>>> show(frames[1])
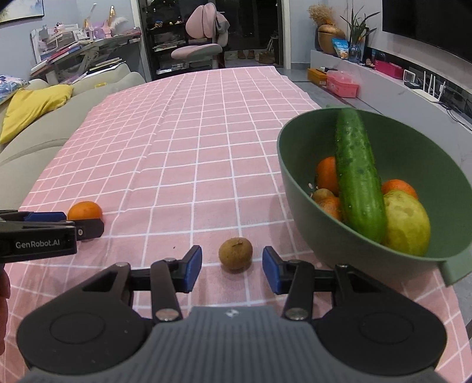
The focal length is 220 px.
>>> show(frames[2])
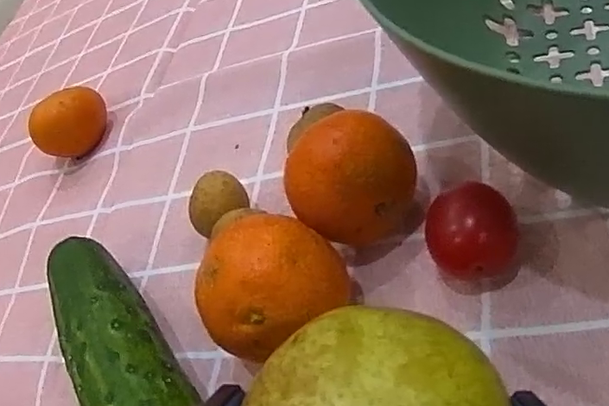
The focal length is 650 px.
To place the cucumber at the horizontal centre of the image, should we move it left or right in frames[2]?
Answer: right
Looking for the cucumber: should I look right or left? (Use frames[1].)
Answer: right
